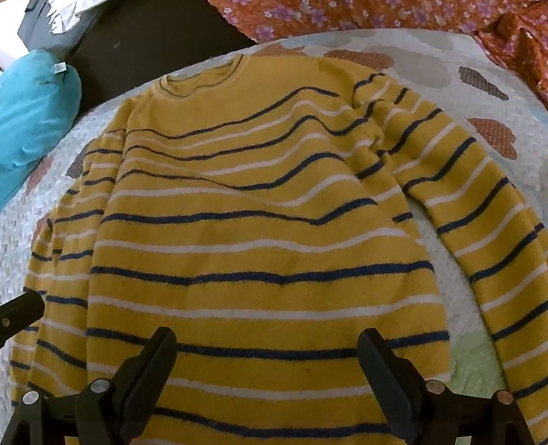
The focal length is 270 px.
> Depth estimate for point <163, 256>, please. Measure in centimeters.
16.0
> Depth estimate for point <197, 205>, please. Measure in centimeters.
17.4
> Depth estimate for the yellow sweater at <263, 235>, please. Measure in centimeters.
15.6
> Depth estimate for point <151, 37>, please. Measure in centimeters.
37.3
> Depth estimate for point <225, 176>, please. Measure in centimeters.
20.6
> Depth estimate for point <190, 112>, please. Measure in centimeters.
27.3
